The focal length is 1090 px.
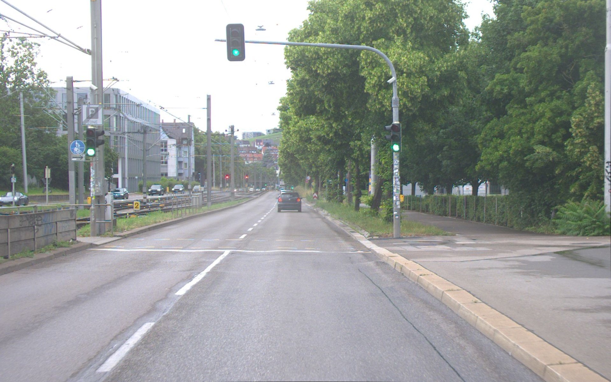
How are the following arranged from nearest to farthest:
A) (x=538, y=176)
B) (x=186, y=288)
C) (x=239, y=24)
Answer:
(x=186, y=288) → (x=239, y=24) → (x=538, y=176)

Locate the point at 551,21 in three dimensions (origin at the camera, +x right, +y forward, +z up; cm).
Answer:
(747, 3292, 497)

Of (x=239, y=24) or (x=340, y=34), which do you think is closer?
(x=239, y=24)

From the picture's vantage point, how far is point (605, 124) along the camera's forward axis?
1174 inches

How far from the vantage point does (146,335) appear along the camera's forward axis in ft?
34.7

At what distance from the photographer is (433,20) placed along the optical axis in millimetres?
37262

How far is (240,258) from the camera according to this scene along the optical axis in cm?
2254

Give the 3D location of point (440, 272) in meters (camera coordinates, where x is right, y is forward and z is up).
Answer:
(2.11, 16.76, -1.31)

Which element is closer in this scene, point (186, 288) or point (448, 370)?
point (448, 370)

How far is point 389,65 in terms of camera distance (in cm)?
3532

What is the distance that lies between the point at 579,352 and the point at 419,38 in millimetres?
28339

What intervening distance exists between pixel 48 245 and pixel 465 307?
12.5 meters

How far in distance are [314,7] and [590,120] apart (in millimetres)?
14460

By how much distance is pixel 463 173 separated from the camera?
56.9 m

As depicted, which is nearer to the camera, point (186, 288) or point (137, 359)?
point (137, 359)

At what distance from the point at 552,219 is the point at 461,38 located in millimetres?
7375

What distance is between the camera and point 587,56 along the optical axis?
32183 mm

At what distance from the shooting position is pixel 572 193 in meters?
31.7

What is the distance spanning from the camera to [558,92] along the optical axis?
32.2 meters

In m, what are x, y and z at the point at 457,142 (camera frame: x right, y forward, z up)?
(7.18, 50.86, 2.08)

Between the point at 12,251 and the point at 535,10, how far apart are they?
19.4 m

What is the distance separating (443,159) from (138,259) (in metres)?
37.9

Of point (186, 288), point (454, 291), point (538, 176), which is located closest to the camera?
point (454, 291)
